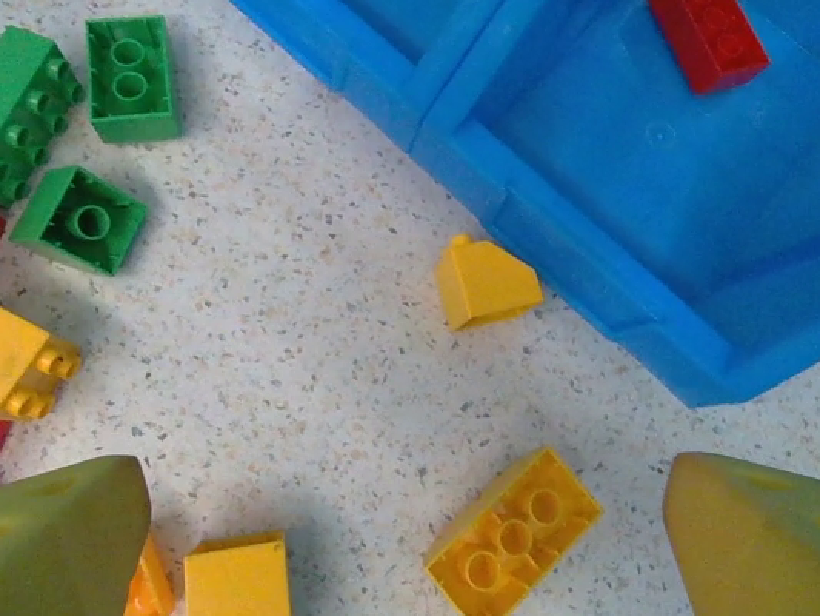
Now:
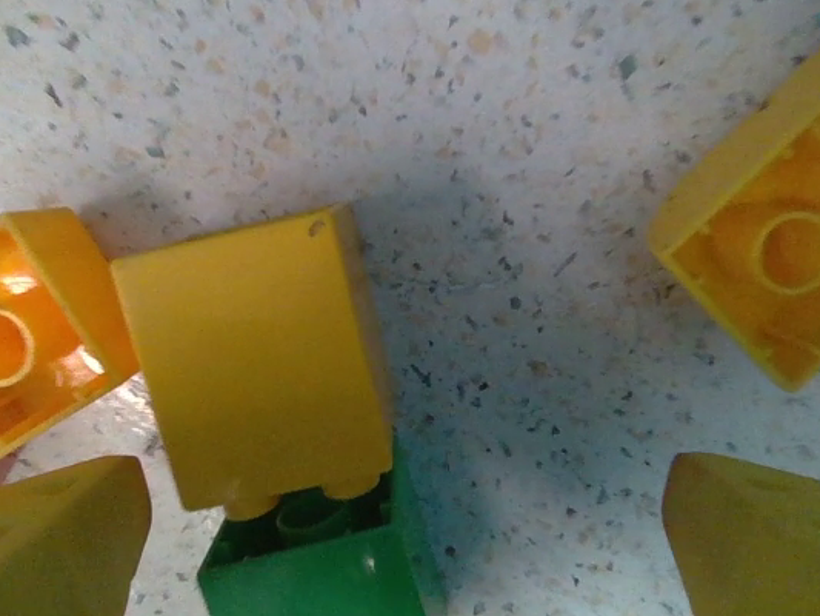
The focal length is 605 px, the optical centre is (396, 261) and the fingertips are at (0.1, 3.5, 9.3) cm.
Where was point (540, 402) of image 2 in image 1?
out of view
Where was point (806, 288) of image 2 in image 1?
[489, 589]
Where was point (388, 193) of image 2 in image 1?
[306, 525]
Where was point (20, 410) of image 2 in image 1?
out of view
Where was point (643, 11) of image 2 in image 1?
[430, 447]
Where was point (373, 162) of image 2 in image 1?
[300, 509]
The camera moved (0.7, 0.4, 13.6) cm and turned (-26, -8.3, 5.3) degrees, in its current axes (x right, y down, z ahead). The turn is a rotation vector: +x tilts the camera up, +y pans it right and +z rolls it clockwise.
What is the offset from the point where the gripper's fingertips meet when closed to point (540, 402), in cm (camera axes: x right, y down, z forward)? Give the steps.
In image 1: out of view, so can't triangulate
Estimated depth ≈ 11.7 cm
Right of the camera = (x - centre x) × depth / focal length = (540 - 396) × 11.7 / 605 = 2.8 cm
Down from the camera = (y - centre y) × depth / focal length = (402 - 261) × 11.7 / 605 = 2.7 cm
Offset = (right, down, depth) - fingertips = (2.8, 2.7, 11.7) - (0.1, 3.5, 9.3) = (2.7, -0.8, 2.4) cm
Is that point where the fingertips would close? no
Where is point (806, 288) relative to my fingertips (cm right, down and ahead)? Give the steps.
In image 1: (489, 589)
Lens distortion: small
Corrected for the turn = (489, 589) rotated by (26, 8.3, -5.3) degrees = (581, 280)
Shift in x = 581 - 806 = -225 px
Pixels from centre = 581 - 396 = 185 px
Depth = (focal length × move right - pixels from centre × move ahead) / shift = (605 × 0.7 - 185 × 13.6) / (-225) = (423.5 - 2516) / (-225) = -2092.5 / (-225) = 9.3 cm
Right of the camera = (x - centre x) × depth / focal length = (806 - 396) × 9.3 / 605 = 6.3 cm
Down from the camera = (y - centre y) × depth / focal length = (288 - 261) × 9.3 / 605 = 0.4 cm
Offset = (right, down, depth) - fingertips = (6.3, 0.4, 9.3) - (0.1, 3.5, 9.3) = (6.2, -3.1, 0.0) cm
Is that point where the fingertips would close? no
